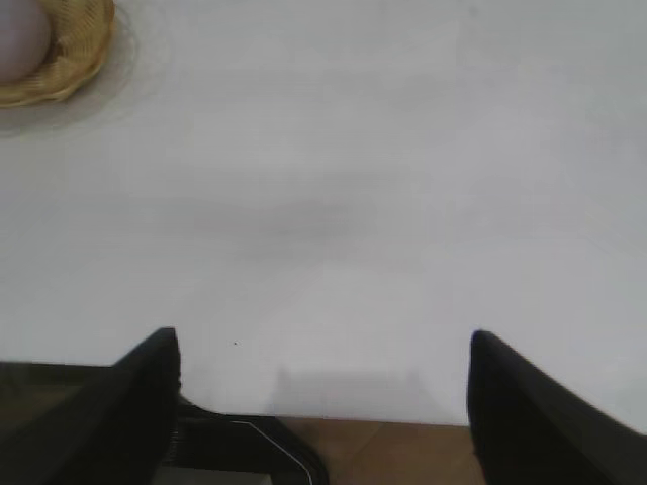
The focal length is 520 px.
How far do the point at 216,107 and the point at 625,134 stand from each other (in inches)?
10.18

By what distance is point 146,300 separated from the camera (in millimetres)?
304

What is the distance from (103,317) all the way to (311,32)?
0.23 meters

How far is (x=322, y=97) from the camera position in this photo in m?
0.34

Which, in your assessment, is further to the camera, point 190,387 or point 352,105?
point 352,105

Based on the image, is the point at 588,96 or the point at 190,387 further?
the point at 588,96

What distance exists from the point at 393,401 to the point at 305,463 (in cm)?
5.6

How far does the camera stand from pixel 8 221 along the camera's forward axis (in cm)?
32.5

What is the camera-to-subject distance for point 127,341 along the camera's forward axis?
29.7cm

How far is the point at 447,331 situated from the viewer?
0.29 m

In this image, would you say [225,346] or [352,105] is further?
[352,105]

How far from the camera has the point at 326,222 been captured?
0.31 meters

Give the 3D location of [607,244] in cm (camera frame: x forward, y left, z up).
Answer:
(30.1, -16.1, -0.7)

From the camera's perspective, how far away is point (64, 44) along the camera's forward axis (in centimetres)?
35.4

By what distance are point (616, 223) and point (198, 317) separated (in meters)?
0.25

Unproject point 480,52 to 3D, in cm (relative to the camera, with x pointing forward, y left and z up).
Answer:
(34.8, -10.2, 12.0)

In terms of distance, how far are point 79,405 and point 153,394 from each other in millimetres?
19

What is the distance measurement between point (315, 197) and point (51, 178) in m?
0.17

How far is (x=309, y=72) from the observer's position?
1.148ft

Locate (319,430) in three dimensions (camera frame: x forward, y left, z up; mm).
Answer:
(277, 4, -106)

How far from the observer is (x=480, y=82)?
1.116ft
